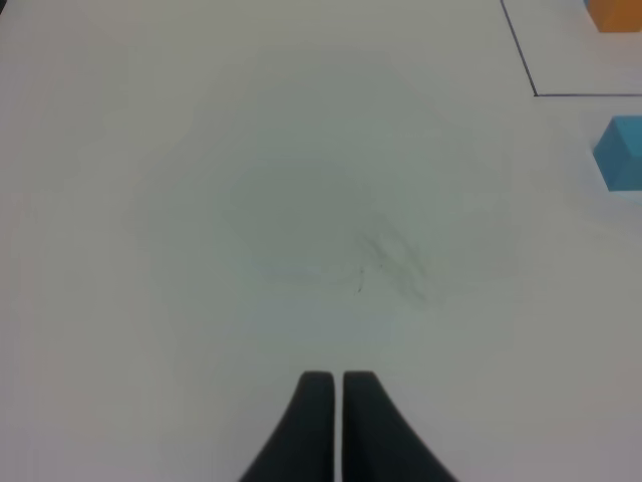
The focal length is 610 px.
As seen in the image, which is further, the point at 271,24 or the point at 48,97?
the point at 271,24

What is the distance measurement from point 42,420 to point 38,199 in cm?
16.6

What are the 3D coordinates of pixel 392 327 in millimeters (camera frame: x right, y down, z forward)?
(46, 57, 389)

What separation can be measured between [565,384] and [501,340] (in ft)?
0.14

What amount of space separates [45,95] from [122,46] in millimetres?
82

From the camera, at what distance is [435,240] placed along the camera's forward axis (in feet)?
1.41

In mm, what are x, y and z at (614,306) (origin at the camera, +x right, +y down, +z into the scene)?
(192, 45, 403)

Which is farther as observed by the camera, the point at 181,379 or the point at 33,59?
the point at 33,59

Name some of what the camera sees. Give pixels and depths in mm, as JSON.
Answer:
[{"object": "loose blue block", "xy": [622, 153], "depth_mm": 439}]

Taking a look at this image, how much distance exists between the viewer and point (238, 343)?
0.38 meters

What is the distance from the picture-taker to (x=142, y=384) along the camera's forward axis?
36.3 cm

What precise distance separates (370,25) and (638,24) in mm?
248

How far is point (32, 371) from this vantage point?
1.199 ft

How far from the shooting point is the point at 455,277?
41.3 cm

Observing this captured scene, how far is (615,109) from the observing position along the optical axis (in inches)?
20.12

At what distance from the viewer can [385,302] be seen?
0.40 m

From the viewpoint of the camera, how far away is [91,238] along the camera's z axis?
422 millimetres

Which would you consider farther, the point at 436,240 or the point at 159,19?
the point at 159,19
